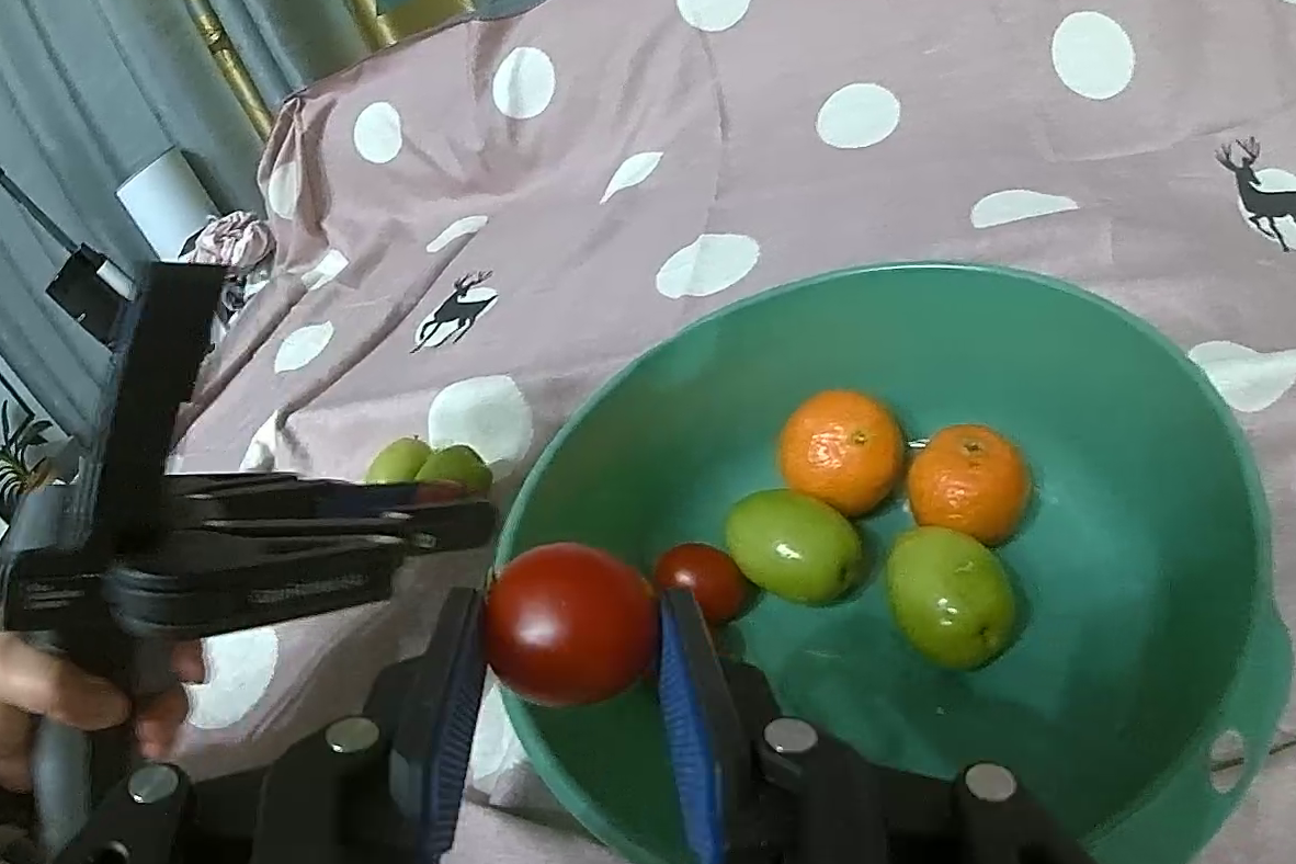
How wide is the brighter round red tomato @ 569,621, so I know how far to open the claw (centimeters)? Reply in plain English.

For the brighter round red tomato @ 569,621, the width is 2.9 cm.

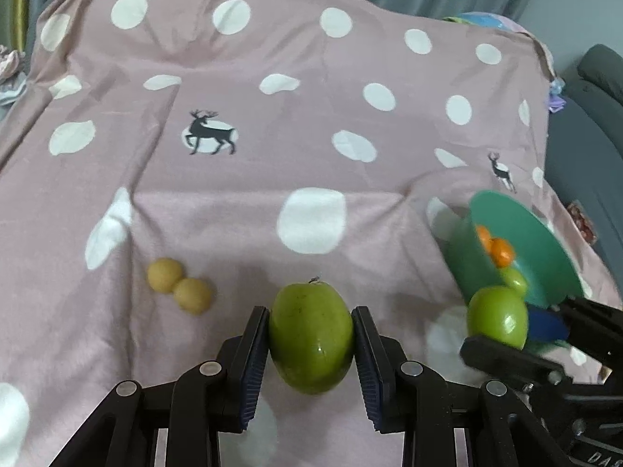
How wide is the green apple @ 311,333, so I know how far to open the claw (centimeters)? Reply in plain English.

For the green apple @ 311,333, the width is 3.2 cm.

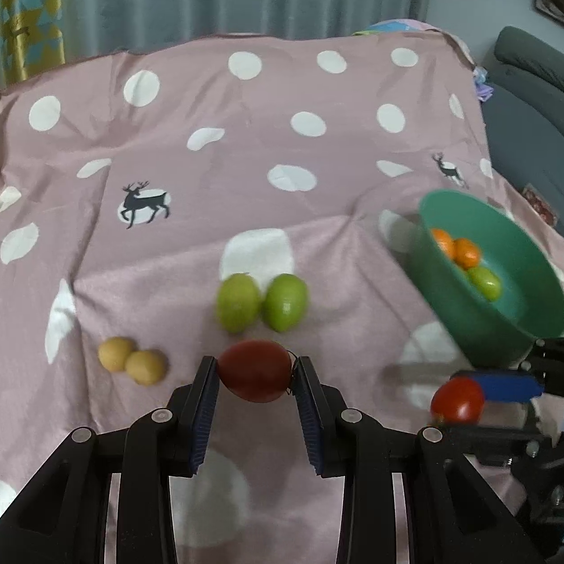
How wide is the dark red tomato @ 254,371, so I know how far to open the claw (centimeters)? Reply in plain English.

For the dark red tomato @ 254,371, the width is 3.1 cm.

